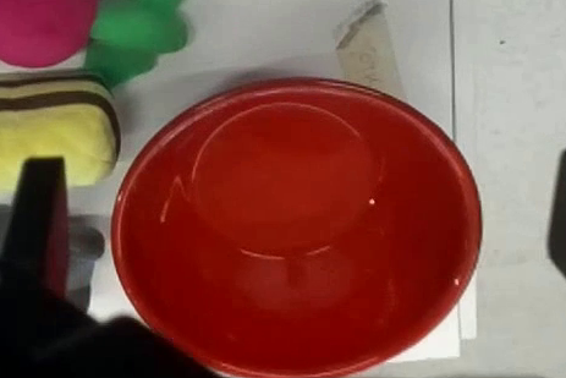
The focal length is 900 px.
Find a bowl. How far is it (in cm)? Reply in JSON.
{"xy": [297, 201], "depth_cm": 44.0}
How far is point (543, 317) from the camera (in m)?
1.487
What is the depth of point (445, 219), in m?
0.389
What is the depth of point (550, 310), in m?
1.479
